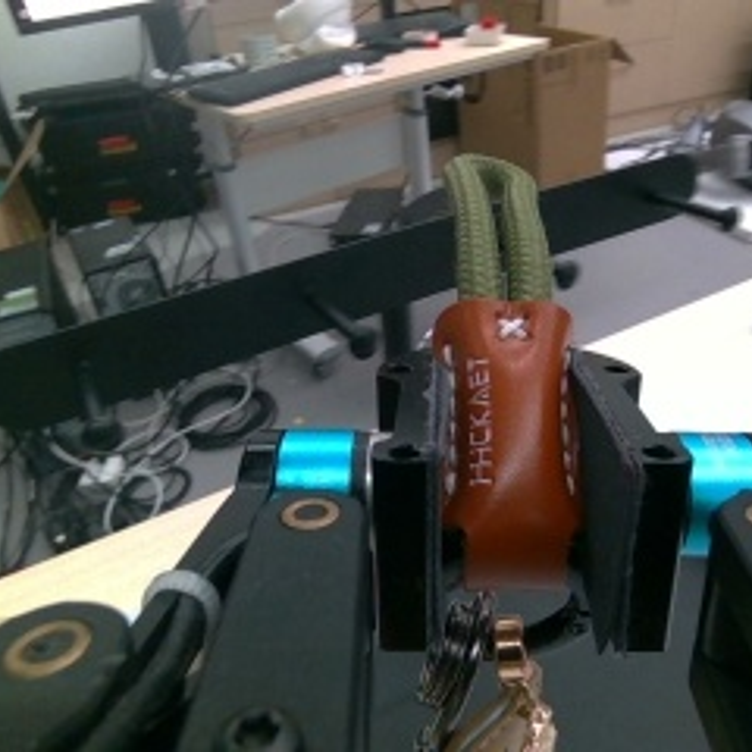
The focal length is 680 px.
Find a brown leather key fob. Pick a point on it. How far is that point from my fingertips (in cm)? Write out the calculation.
Where the fingertips would meet: pixel (498, 413), depth ≈ 11.2 cm
Brown leather key fob: pixel (499, 449), depth ≈ 9.3 cm
Ahead = object depth − fingertip depth = 9.3 − 11.2 = -1.9 cm
Right of the fingertips ≈ -0.2 cm
Down from the fingertips ≈ 0.4 cm
Straight-line distance = √(ahead² + right² + down²) = √((-1.9)² + (-0.2)² + 0.4²) = 2.0 cm
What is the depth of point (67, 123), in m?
2.306
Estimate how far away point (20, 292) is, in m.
1.326
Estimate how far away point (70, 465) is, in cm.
138.5
